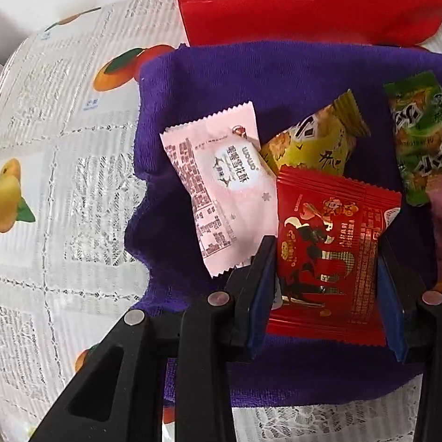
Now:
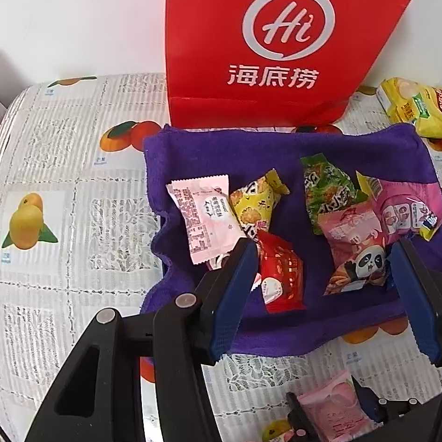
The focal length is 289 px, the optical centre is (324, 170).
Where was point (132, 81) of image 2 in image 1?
[144, 3]
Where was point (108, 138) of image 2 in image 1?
[105, 73]
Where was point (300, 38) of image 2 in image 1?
out of view
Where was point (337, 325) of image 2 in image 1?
hidden
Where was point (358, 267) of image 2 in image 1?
out of view
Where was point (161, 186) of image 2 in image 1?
[155, 132]
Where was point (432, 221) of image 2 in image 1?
out of view
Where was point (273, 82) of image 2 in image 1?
out of view
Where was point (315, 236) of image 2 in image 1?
[409, 208]
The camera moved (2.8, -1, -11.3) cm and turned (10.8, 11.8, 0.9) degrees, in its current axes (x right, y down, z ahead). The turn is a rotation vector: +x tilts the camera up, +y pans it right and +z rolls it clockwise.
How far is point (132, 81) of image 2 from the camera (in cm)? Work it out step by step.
In image 1: (144, 3)
Lens distortion: too large to triangulate
Depth by eye ~ 32.1 cm
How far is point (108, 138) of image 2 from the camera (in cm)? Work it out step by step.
In image 1: (105, 73)
Lens distortion: too large to triangulate
Depth by eye ~ 26.9 cm
